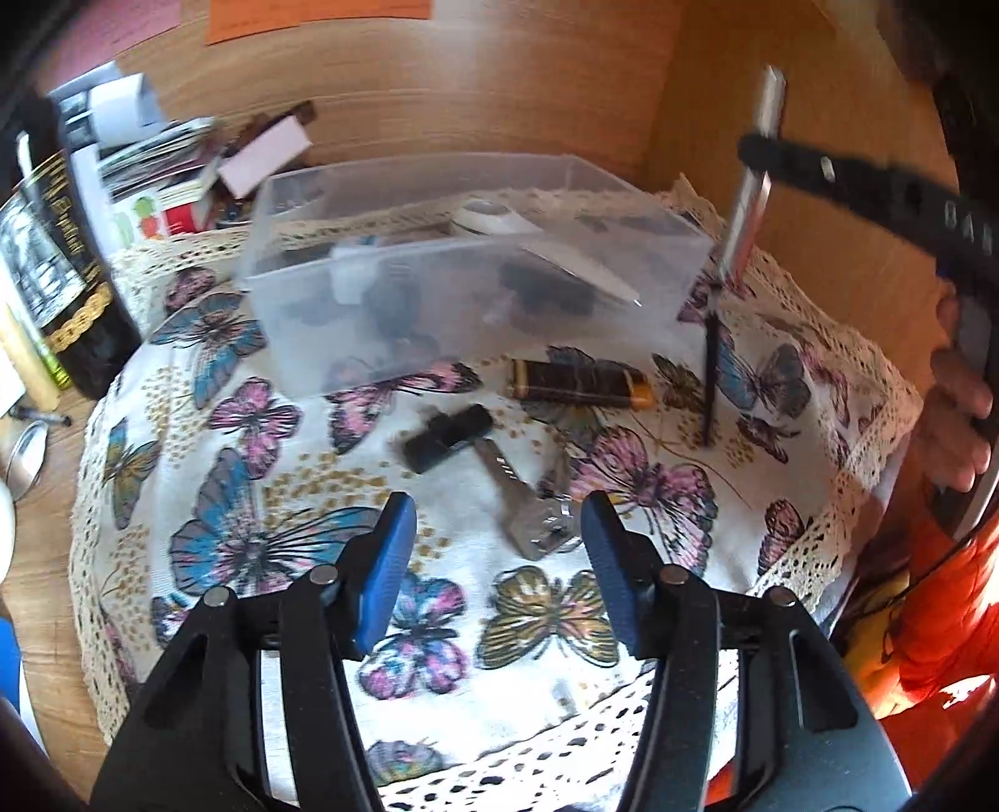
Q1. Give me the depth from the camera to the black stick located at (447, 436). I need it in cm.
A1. 16.8 cm

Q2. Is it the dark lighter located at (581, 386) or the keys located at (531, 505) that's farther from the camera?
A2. the dark lighter

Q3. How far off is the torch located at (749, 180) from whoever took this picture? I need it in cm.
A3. 10.9 cm

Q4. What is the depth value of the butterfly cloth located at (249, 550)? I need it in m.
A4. 0.120 m

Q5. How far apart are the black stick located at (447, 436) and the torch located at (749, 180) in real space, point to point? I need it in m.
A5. 0.171 m

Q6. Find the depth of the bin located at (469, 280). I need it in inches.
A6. 6.2 in

